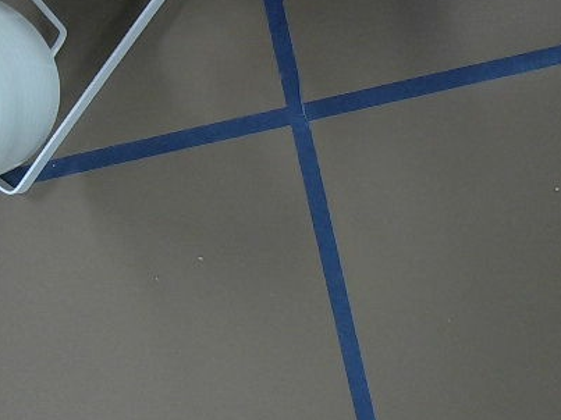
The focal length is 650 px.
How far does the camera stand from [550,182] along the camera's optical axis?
1.135 feet

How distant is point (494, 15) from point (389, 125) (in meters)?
0.08

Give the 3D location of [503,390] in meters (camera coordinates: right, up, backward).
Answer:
(0.119, -0.096, -0.352)

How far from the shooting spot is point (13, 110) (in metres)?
0.20

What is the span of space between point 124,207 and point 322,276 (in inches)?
4.34

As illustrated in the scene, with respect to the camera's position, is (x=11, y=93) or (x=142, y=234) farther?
(x=142, y=234)

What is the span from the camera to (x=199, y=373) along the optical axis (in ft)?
1.13

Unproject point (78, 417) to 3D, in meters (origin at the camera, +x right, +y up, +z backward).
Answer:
(-0.108, -0.111, -0.345)

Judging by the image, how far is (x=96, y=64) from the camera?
0.33 metres

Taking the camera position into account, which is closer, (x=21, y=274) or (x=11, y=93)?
(x=11, y=93)

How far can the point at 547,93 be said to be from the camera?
1.125 feet

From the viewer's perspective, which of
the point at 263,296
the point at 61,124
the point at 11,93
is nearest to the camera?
the point at 11,93

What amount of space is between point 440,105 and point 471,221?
0.06m

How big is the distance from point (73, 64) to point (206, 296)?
0.14 metres

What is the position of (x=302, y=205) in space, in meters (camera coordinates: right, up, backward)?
(0.012, 0.003, -0.342)

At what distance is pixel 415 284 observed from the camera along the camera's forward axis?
347mm

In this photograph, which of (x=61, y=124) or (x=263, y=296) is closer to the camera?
(x=61, y=124)

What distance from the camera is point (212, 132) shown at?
338mm

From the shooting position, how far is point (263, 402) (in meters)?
0.35

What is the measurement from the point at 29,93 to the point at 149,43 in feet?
0.42

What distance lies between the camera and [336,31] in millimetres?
337

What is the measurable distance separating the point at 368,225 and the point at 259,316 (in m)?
0.07

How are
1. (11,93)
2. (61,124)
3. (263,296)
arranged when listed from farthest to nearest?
1. (263,296)
2. (61,124)
3. (11,93)
